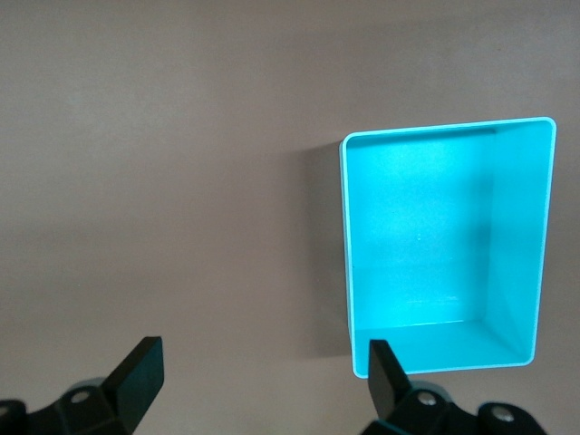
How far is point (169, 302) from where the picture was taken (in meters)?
0.551

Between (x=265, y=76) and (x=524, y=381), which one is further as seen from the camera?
(x=524, y=381)

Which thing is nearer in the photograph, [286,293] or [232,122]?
[232,122]

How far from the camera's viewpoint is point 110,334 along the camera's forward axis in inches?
22.20

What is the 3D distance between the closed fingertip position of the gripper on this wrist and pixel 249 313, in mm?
407

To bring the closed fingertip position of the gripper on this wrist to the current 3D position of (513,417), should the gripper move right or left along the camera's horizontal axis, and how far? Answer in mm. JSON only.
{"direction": "right", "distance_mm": 70}

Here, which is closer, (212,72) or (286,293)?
(212,72)

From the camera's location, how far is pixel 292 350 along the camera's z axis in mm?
572

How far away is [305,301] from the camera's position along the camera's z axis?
0.552m

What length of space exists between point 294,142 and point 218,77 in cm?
13.5

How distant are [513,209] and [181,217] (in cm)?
46.7

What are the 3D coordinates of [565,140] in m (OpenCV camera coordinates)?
(0.391, -0.113, 0.497)

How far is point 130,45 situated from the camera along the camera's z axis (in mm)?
466

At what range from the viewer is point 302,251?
1.748ft

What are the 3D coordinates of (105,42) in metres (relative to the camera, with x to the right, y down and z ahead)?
(-0.250, -0.237, 0.464)

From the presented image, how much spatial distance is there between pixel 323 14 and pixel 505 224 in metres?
0.381

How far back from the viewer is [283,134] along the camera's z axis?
1.618 ft

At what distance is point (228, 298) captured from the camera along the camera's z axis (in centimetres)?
55.0

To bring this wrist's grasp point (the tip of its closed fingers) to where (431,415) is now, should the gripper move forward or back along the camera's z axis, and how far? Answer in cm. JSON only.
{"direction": "back", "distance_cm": 6.7}

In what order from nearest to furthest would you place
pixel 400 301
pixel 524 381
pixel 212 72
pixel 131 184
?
pixel 212 72
pixel 131 184
pixel 400 301
pixel 524 381

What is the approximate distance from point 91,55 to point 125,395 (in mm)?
498

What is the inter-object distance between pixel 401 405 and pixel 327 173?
421 millimetres

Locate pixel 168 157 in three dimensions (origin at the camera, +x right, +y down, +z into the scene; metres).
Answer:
(-0.177, -0.088, 0.500)

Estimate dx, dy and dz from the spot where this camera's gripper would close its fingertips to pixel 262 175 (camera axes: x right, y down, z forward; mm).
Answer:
(-32, -123, 343)

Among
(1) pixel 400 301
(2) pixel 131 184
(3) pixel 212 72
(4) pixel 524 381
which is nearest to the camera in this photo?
(3) pixel 212 72

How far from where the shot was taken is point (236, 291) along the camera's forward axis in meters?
0.547

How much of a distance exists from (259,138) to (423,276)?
324 mm
